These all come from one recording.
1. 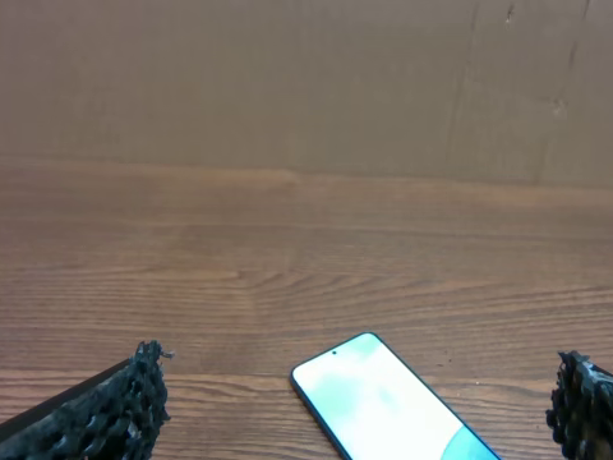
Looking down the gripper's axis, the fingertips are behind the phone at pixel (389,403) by 5 inches.
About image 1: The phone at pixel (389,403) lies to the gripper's right.
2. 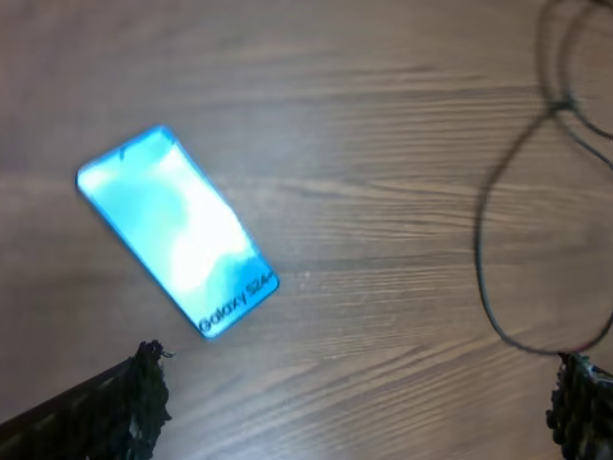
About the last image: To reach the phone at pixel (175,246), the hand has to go left.
